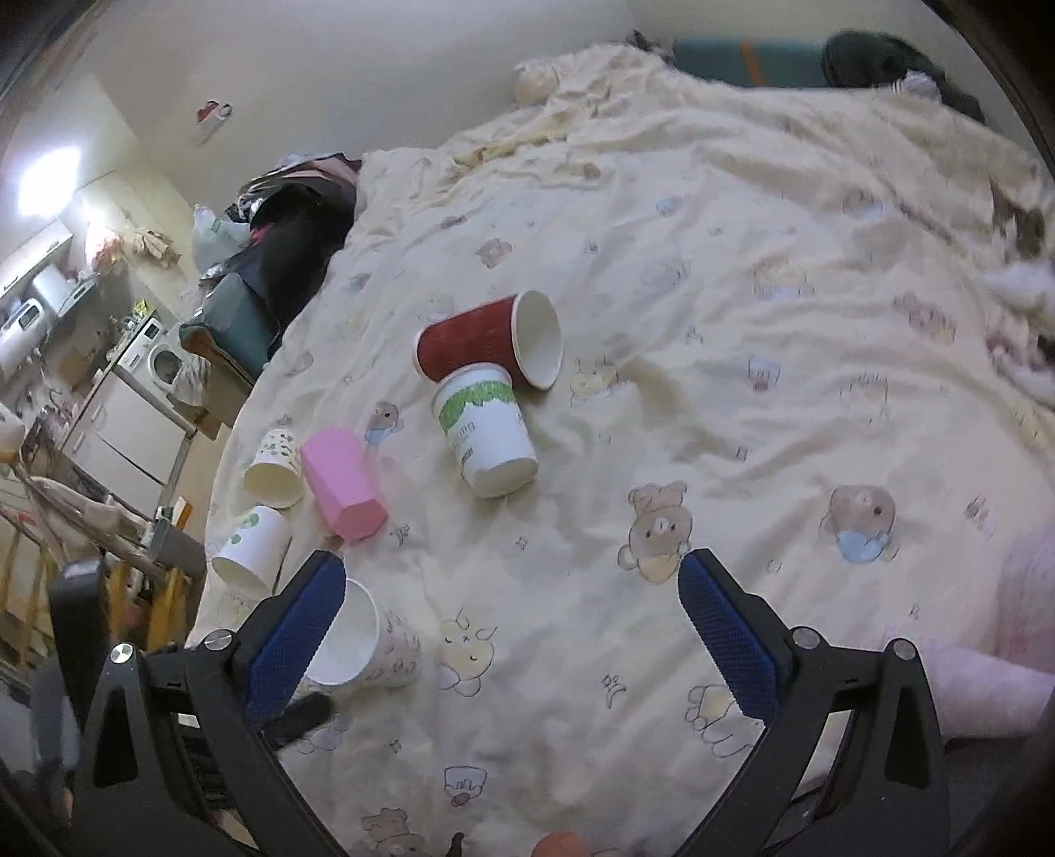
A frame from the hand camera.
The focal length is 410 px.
Measured from the camera, the closer of the bedspread seen at [778, 388] and the pink cup seen at [342, 483] is the bedspread.
In real life, the Hello Kitty paper cup seen at [478, 414] is about 10.0cm long.
From the image, the width of the Hello Kitty paper cup seen at [478, 414] is estimated at 5.8cm.
